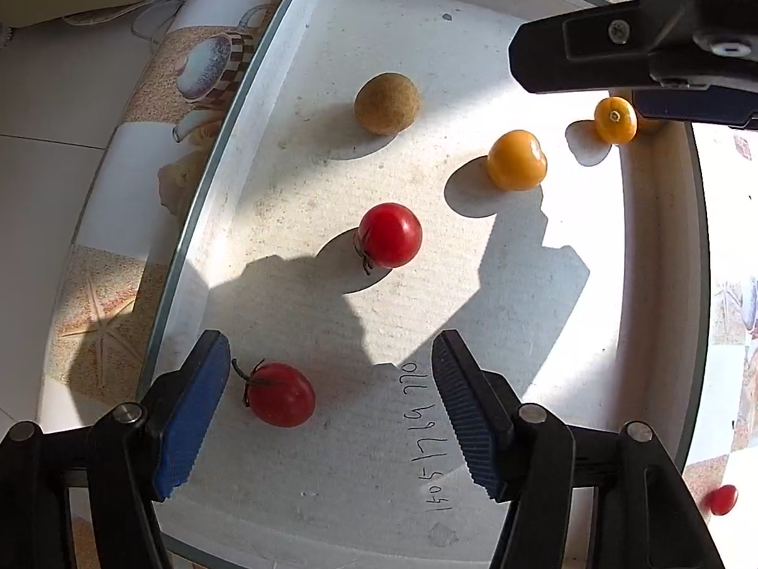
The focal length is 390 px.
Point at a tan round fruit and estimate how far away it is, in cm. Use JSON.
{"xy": [385, 103], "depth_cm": 14.3}
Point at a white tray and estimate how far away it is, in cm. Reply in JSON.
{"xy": [659, 247], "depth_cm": 14.1}
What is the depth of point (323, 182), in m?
0.158
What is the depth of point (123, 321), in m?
0.146
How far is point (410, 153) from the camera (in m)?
0.160
